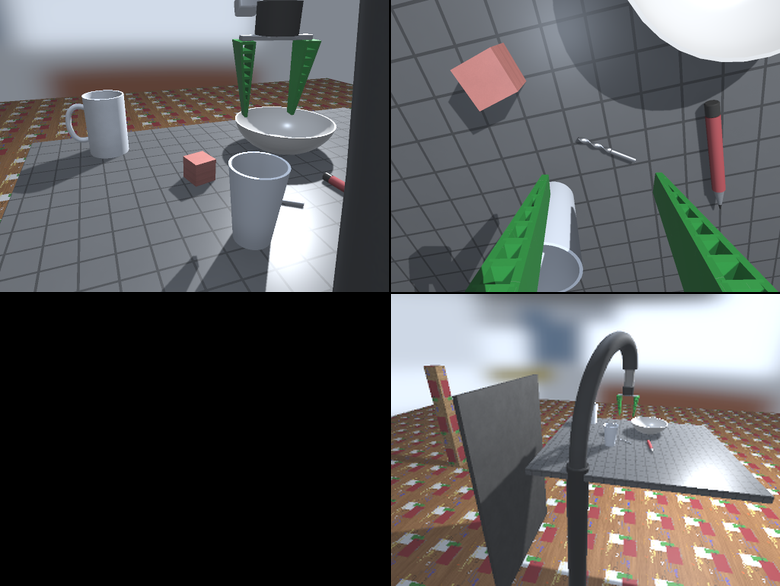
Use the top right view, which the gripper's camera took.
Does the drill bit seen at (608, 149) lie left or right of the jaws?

Easy: right.

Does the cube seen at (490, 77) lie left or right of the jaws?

Easy: left.

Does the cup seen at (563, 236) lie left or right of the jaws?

Easy: left.

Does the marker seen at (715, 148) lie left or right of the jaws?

Easy: right.

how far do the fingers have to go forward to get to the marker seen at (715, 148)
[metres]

0.109 metres or so.

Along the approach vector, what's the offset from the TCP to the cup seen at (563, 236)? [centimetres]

Close to 3.2 centimetres.

